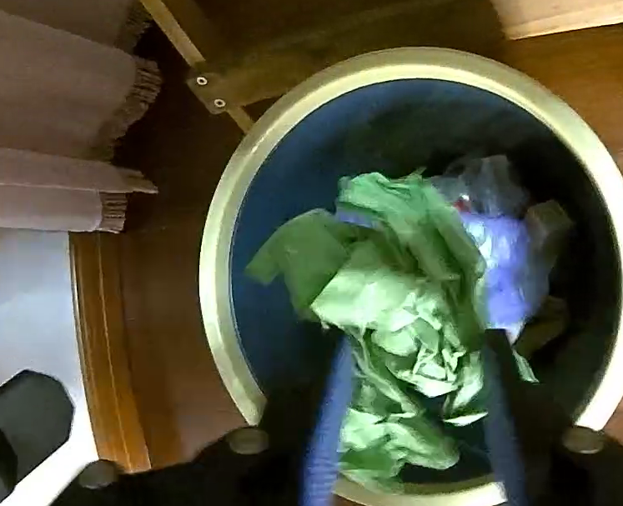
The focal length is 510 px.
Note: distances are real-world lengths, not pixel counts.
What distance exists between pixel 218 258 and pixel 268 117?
0.09 metres

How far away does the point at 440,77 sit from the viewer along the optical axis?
24.4cm

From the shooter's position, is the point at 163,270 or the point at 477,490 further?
the point at 163,270

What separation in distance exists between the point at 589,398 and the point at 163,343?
56.5cm

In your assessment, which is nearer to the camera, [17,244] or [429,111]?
[429,111]

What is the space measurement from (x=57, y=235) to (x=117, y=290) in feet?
0.39

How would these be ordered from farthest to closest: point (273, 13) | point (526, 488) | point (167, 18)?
point (273, 13)
point (167, 18)
point (526, 488)

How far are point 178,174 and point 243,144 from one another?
14.86 inches

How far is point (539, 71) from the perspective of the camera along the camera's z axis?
0.42 m

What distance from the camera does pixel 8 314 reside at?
0.55m

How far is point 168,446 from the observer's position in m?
0.68

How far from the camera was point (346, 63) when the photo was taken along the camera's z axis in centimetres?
25.7

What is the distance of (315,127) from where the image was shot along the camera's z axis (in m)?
0.29

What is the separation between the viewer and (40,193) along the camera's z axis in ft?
1.64

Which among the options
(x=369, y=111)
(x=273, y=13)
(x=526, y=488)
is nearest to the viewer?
(x=526, y=488)

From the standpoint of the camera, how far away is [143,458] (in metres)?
0.69

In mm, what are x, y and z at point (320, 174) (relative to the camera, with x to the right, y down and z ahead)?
(6, -52, 342)

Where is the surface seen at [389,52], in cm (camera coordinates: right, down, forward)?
(3.8, -10.4, 25.0)

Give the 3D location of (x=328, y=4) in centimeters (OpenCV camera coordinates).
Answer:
(1.1, -29.5, 56.6)

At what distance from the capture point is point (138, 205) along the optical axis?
2.230 ft

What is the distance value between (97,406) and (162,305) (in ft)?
0.57

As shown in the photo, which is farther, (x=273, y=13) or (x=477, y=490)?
(x=273, y=13)

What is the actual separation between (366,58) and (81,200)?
16.34 inches
